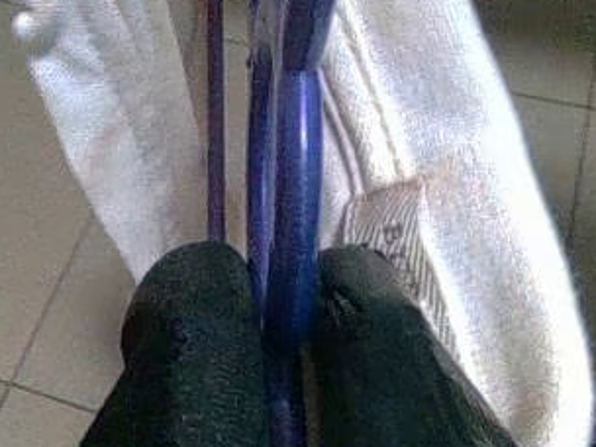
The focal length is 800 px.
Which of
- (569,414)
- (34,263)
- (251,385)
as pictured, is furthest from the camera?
(34,263)

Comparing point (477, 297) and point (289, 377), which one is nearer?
point (289, 377)

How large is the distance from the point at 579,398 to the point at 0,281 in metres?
0.890

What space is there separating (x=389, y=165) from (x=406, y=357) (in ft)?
0.155

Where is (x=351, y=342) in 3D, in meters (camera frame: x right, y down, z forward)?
(0.005, 0.011, 0.075)

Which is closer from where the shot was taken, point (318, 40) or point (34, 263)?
point (318, 40)

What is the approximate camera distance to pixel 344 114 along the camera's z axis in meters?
0.114

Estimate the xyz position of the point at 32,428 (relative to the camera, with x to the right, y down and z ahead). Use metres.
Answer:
(-0.286, 0.221, 0.830)

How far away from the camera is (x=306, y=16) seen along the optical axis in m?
0.073

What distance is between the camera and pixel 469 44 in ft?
0.377

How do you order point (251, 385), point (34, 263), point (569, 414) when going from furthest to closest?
1. point (34, 263)
2. point (569, 414)
3. point (251, 385)

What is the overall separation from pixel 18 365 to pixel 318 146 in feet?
2.812

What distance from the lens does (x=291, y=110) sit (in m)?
0.078

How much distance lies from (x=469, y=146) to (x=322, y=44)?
4.4 centimetres

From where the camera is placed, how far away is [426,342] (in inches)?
2.93

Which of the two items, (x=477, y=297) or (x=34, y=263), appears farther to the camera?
(x=34, y=263)

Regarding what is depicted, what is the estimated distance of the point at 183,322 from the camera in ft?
0.238

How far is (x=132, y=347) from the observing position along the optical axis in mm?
79

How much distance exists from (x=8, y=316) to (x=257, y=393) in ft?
2.903

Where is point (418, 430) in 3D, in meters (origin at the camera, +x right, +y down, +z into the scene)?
(0.010, 0.017, 0.066)

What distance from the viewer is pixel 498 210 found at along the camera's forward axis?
11.1 cm

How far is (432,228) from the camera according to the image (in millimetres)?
112
